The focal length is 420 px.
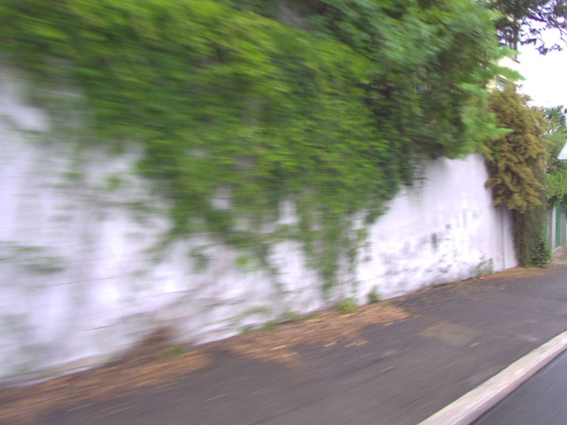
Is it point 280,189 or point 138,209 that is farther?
point 280,189

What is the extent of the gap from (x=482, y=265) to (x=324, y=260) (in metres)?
4.90

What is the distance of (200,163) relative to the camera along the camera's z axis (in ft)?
13.9

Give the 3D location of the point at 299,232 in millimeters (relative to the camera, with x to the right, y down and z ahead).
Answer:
(203, 233, 5077)

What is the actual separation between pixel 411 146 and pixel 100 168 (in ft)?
14.5

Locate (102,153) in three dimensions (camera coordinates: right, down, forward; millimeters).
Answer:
(-1499, -478, 3676)

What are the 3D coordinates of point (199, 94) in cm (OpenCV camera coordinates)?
(-78, -107, 407)

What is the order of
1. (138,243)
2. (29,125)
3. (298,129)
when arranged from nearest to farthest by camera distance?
(29,125), (138,243), (298,129)

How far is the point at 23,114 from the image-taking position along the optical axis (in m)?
3.32

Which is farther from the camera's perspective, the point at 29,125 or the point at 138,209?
the point at 138,209

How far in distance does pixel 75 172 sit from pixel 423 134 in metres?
5.12

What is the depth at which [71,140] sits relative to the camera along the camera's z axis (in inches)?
138

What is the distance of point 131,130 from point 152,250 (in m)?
1.03

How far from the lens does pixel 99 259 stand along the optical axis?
12.0ft

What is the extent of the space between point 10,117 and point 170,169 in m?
1.18

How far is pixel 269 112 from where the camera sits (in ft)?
15.0

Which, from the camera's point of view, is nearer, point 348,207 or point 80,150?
point 80,150

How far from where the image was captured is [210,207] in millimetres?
4260

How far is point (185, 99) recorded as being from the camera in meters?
4.06

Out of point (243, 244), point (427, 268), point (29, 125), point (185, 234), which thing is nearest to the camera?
point (29, 125)

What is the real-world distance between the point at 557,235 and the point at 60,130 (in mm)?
15764

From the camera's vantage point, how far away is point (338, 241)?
5.45 metres

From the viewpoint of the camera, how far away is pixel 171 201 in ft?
12.8
